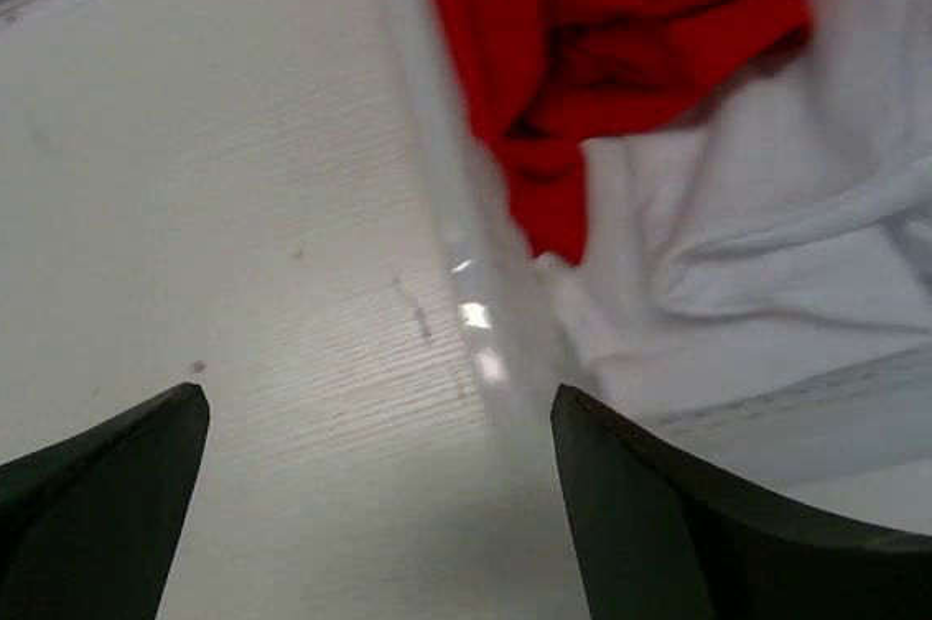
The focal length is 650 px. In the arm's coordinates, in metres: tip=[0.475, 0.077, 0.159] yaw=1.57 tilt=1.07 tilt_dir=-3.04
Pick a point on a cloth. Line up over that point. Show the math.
Cloth: pixel (590, 32)
Spot straight below the gripper: (449, 421)
Offset right in the image: about 0.059 m
Offset up in the image: about 0.131 m
Image right, in the arm's axes = (cos(yaw), sin(yaw)) = (cos(1.57), sin(1.57)) = (0.001, 1.000)
Image up, in the arm's axes = (-sin(yaw), cos(yaw)) = (-1.000, 0.001)
Move = offset right * image right + offset up * image up = 0.059 * (0.001, 1.000) + 0.131 * (-1.000, 0.001) = (-0.131, 0.059) m
Target = tip + move = (0.475, 0.077) + (-0.131, 0.059) = (0.344, 0.136) m
Length of the move = sqrt((-0.131)^2 + 0.059^2) = 0.144 m
Lined up already (within 0.02 m)? 0.144 >= 0.02, so no
